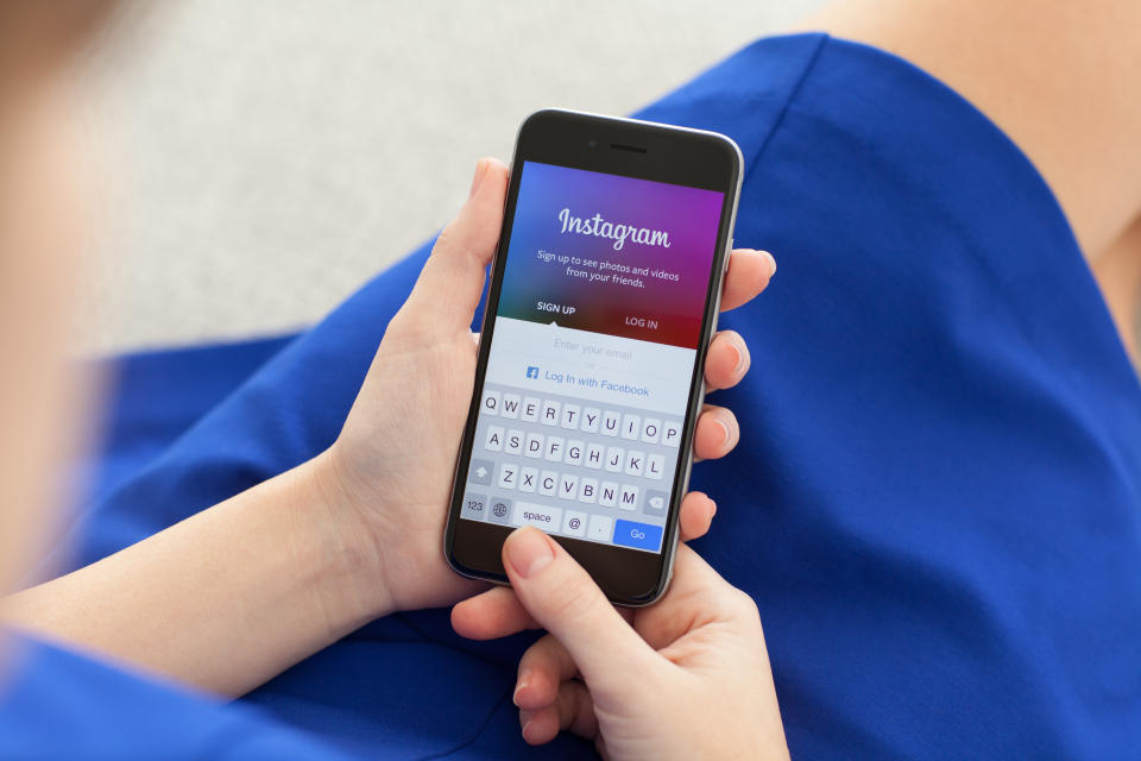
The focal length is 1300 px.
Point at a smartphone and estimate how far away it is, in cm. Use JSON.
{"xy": [594, 345], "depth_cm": 37.0}
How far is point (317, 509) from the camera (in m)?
0.364
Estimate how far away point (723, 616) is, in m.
0.350
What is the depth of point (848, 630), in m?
0.375
